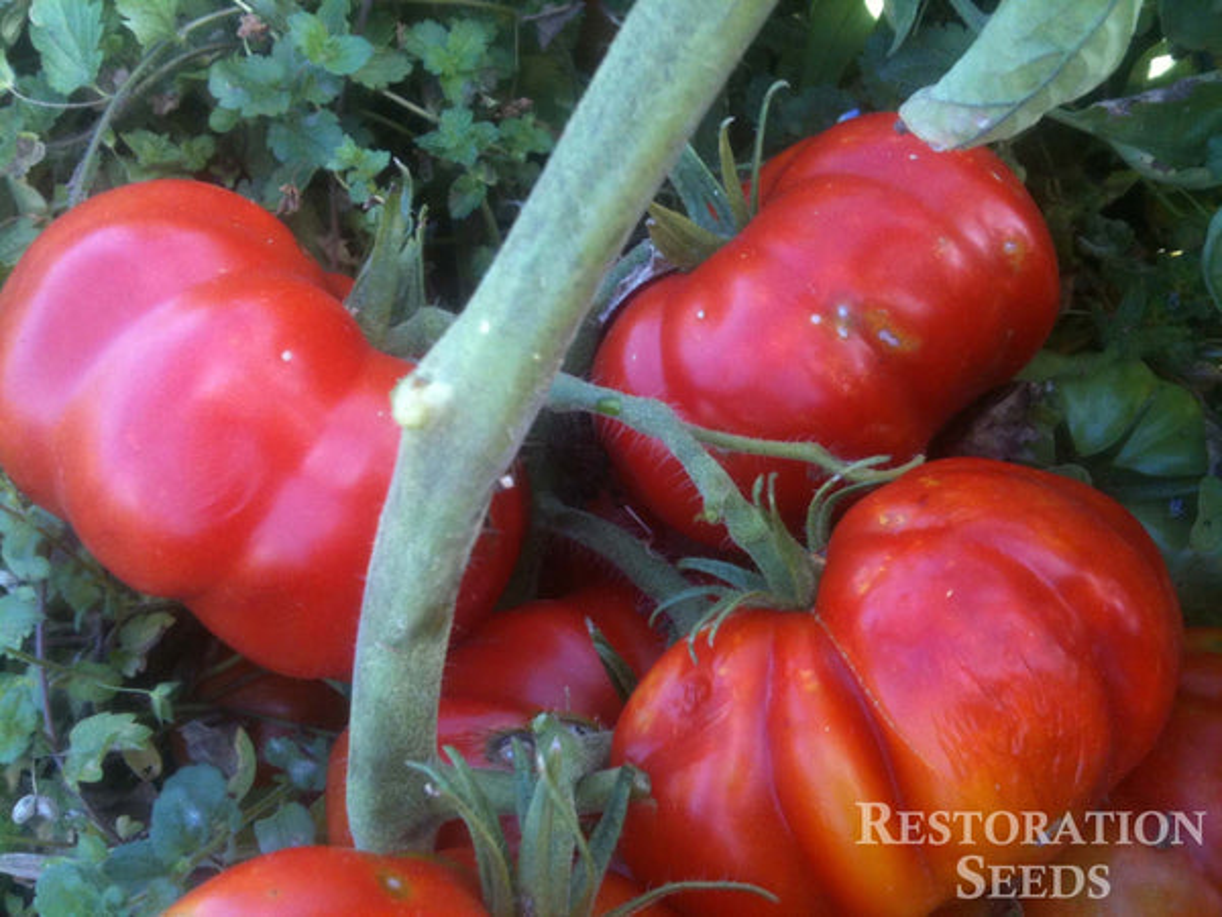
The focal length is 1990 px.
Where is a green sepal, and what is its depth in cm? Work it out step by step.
Pixel: (681, 237)
Endpoints: (650, 219), (709, 255)
Size in pixels = √((709 - 650)² + (255 - 219)²) = 69 px
Actual size ≈ 1.4 cm
Depth = focal length · actual size / size in pixels = 1990 · 1.4 / 69 = 40.4 cm
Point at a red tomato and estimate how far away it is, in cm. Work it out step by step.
Pixel: (838, 314)
Endpoints: (609, 453), (1029, 200)
Size in pixels = √((1029 - 609)² + (453 - 200)²) = 490 px
Actual size ≈ 9.3 cm
Depth = focal length · actual size / size in pixels = 1990 · 9.3 / 490 = 37.8 cm
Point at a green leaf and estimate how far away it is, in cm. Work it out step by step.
Pixel: (1102, 402)
Endpoints: (1070, 435), (1145, 365)
Size in pixels = √((1145 - 1070)² + (435 - 365)²) = 103 px
Actual size ≈ 2.1 cm
Depth = focal length · actual size / size in pixels = 1990 · 2.1 / 103 = 40.6 cm
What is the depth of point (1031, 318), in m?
0.389
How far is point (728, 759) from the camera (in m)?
0.332
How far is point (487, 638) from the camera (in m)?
0.402
